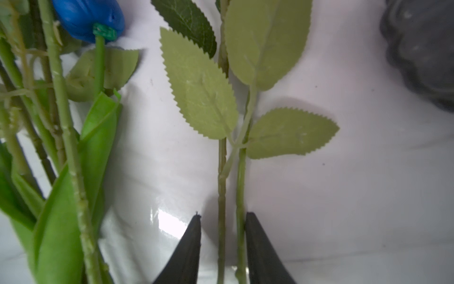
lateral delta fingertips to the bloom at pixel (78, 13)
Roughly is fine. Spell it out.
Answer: Left by eight centimetres.
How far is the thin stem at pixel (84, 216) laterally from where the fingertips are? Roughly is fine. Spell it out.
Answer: Left by seven centimetres.
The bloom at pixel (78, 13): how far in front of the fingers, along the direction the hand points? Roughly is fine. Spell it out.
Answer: Four centimetres.
